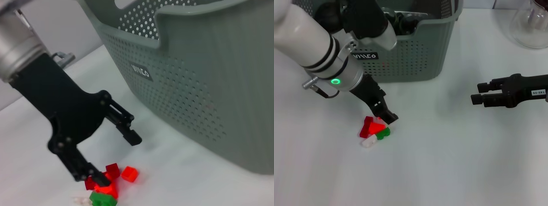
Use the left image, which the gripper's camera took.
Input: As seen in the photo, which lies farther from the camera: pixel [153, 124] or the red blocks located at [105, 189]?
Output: pixel [153, 124]
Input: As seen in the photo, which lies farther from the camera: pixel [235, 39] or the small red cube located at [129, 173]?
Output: the small red cube located at [129, 173]
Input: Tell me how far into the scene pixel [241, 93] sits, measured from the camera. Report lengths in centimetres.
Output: 22.5 cm
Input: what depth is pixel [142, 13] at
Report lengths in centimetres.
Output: 51.3 cm
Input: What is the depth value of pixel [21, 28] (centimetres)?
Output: 31.3 cm
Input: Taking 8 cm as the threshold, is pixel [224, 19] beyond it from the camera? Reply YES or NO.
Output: YES
